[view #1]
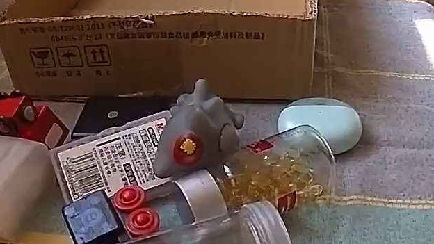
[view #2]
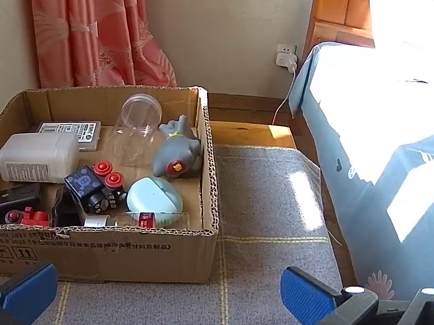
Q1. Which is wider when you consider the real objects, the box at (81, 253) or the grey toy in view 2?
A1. The box

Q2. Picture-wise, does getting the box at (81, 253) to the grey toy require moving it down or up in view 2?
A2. Up

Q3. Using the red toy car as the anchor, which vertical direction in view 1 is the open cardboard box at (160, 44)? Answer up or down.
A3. Up

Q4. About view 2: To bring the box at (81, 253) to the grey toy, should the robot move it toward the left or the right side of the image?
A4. Right

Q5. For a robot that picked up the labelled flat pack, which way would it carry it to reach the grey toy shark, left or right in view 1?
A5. Right

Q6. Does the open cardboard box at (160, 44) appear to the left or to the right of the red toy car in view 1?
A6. Right

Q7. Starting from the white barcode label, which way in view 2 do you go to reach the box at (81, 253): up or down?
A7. Down

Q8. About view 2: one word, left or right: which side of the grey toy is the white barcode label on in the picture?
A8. Left

